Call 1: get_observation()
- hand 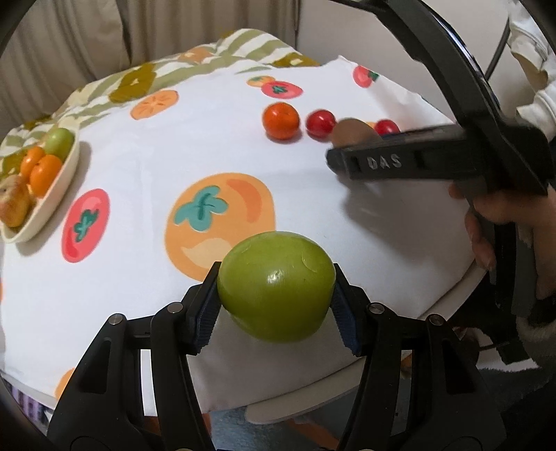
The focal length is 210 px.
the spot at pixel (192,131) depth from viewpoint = 8.6 inches.
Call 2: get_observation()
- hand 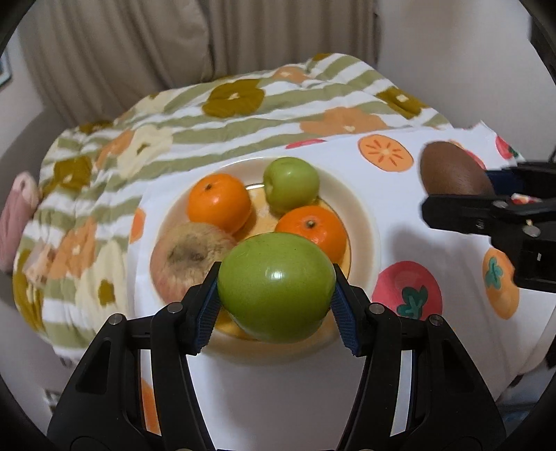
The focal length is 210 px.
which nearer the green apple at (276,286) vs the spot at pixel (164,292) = The green apple at (276,286).
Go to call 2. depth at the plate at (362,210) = 7.0 inches.
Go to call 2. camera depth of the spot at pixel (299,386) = 4.9 inches.
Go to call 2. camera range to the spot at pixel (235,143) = 24.6 inches.
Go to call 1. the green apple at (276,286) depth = 3.1 inches.
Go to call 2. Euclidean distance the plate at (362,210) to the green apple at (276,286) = 5.0 inches.
